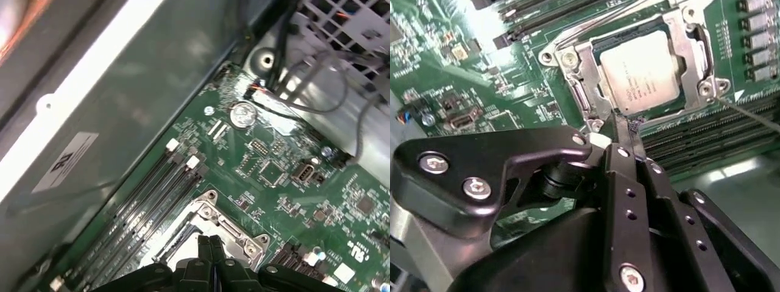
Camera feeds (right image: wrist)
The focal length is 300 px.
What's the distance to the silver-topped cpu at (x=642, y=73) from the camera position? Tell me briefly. The z-distance from the camera to the silver-topped cpu at (x=642, y=73) is 17.3 cm.
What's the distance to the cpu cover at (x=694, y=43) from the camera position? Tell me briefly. The z-distance from the camera to the cpu cover at (x=694, y=43) is 16.0 cm.
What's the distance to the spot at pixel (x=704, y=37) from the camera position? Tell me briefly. The z-distance from the camera to the spot at pixel (x=704, y=37) is 16.5 cm.
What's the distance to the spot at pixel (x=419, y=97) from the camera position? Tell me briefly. The z-distance from the camera to the spot at pixel (x=419, y=97) is 18.8 cm.
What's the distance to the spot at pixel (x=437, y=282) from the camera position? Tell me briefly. The z-distance from the camera to the spot at pixel (x=437, y=282) is 6.7 cm.
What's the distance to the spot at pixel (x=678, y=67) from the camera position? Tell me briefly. The z-distance from the camera to the spot at pixel (x=678, y=67) is 17.3 cm.
